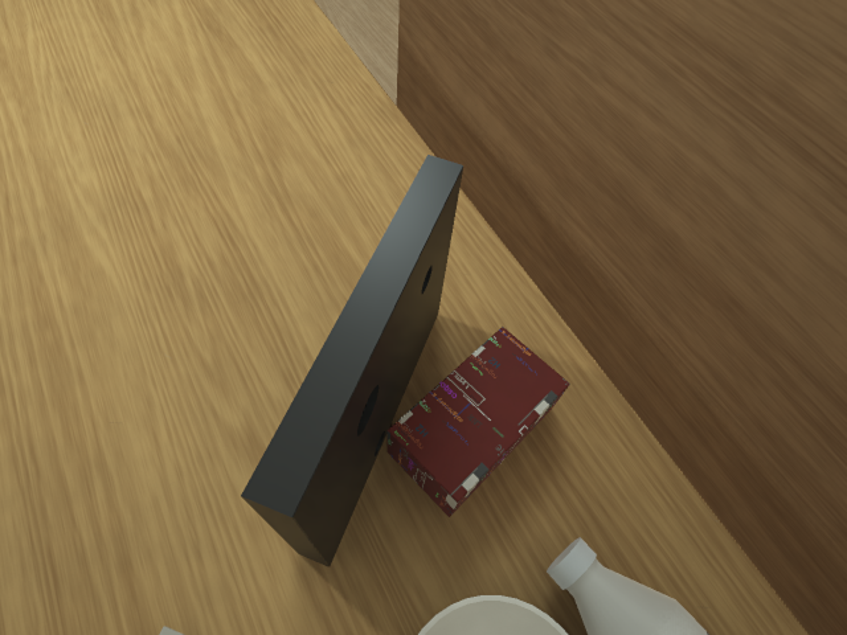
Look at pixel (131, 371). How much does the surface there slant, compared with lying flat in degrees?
0°

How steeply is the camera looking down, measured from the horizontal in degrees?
59°

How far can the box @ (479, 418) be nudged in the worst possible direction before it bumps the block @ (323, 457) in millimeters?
5 millimeters

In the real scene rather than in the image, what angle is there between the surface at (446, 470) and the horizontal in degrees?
0°

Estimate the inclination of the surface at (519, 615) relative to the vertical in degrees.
33°

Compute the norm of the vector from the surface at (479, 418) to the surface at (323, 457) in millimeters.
158 millimeters

